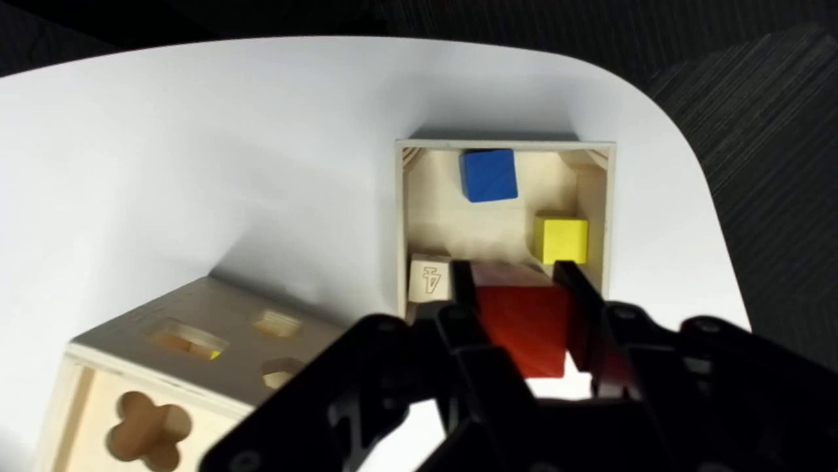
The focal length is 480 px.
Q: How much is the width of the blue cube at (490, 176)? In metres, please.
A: Around 0.033 metres.
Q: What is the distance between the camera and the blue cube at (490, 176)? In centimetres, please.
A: Around 29.5 centimetres.
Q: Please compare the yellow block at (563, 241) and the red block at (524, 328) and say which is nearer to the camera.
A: The red block.
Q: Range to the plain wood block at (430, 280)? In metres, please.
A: Around 0.326 metres.
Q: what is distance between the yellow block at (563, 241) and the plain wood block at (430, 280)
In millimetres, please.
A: Around 94 millimetres.
